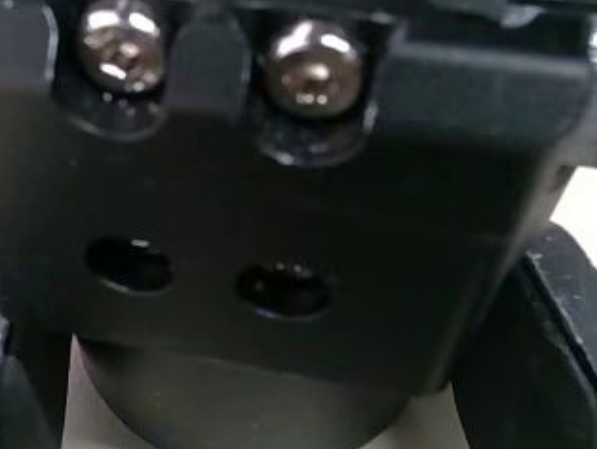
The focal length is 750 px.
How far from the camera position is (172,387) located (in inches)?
2.71

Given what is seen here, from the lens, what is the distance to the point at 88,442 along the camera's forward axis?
0.088 meters

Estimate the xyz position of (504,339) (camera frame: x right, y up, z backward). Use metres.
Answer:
(0.019, -0.010, -0.074)

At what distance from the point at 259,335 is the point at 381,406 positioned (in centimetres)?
2.6

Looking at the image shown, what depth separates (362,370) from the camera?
0.186 feet

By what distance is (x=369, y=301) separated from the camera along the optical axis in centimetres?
5.3

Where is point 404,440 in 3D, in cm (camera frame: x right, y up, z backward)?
(1.2, -2.5, -9.4)

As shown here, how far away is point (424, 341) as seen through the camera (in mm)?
55

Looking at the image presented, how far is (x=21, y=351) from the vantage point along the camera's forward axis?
0.065 metres

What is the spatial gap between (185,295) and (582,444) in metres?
0.035

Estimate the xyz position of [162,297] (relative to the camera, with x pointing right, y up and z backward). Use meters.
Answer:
(-0.010, -0.005, -0.053)

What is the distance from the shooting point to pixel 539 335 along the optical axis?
69 millimetres

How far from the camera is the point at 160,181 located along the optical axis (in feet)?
0.153

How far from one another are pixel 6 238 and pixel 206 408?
2.8 cm

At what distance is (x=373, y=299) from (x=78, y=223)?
0.067ft

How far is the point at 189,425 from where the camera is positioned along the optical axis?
2.90 inches
